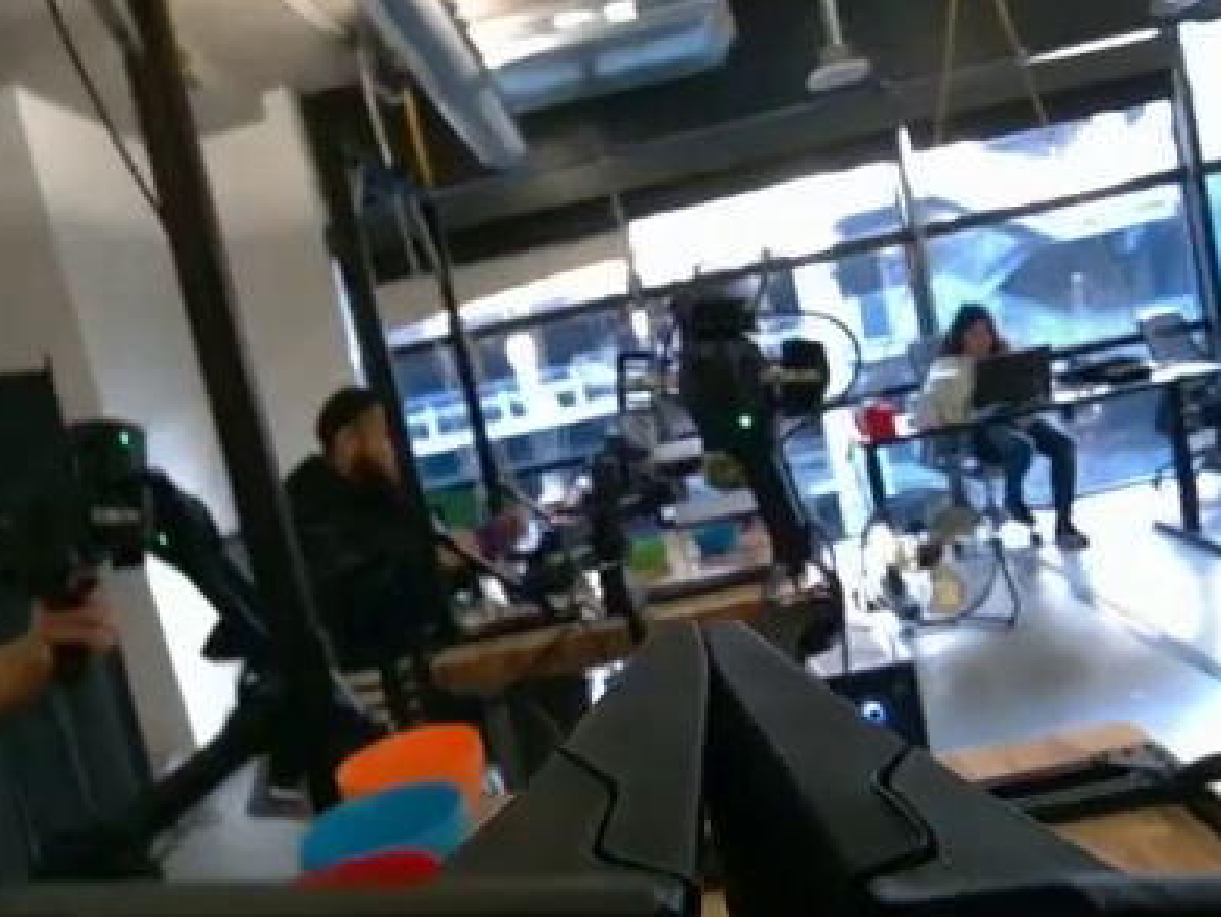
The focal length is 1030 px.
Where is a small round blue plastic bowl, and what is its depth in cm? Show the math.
Position in the image: (411, 818)
Edges: (305, 834), (463, 815)
Apparent size = √((463 - 305)² + (834 - 815)²) = 159 px
Real size ≈ 10.9 cm
Depth = focal length × real size / apparent size = 1030 × 10.9 / 159 = 70.6 cm
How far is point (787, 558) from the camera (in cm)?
110.3
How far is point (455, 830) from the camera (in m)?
0.706
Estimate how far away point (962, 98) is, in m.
4.690
